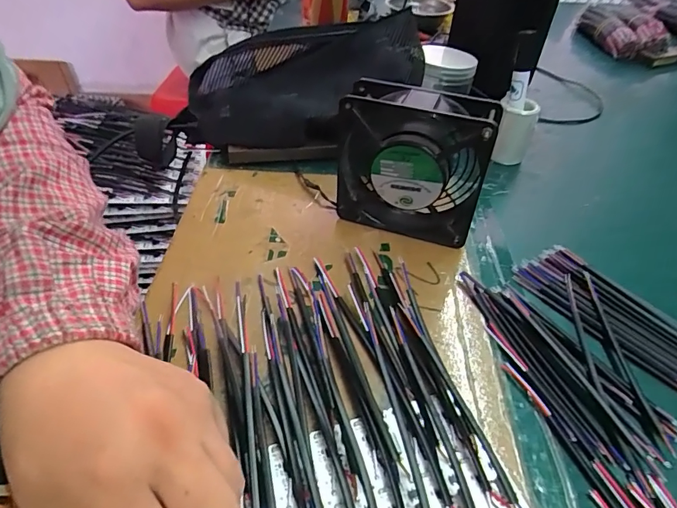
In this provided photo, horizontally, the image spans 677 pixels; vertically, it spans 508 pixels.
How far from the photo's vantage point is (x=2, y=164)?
266 mm

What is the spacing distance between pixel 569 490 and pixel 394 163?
0.248m

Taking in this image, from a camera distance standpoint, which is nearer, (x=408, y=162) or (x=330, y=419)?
(x=330, y=419)

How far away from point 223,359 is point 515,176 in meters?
0.363

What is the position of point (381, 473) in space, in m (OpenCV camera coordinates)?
(0.025, 0.126, 0.251)

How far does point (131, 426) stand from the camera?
0.177 meters

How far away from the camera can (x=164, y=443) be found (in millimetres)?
177

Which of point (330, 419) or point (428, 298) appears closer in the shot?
point (330, 419)

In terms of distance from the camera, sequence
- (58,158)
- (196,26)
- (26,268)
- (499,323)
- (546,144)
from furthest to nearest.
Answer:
(196,26) > (546,144) > (499,323) > (58,158) > (26,268)

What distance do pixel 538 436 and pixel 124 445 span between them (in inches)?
9.22

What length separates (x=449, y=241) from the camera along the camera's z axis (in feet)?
1.259

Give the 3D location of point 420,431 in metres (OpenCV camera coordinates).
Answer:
(0.050, 0.108, 0.268)

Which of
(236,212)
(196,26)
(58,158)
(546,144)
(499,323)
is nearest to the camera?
(58,158)

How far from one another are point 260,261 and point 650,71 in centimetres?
70.4

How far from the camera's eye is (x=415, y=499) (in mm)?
241

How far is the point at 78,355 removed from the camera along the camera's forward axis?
20.5cm

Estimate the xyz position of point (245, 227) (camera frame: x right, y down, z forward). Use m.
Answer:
(-0.086, -0.025, 0.405)

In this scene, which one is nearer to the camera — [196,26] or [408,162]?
[408,162]

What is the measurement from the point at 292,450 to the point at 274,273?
0.146m

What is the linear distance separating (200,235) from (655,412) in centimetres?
36.8

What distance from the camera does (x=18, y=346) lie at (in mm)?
203

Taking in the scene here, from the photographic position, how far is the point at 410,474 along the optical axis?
250 millimetres

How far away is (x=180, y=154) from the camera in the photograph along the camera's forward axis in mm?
609
